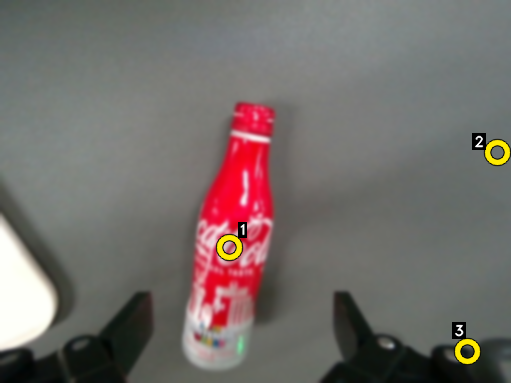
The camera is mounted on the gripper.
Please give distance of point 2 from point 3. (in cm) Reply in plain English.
The vector from point 2 to point 3 has a length of 21.8 centimeters.
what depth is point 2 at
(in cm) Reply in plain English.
Point 2 lies at roughly 24.6 centimeters from the camera.
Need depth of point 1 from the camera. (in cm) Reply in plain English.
Point 1 is at a depth of 19.0 centimeters.
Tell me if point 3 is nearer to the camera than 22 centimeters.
yes
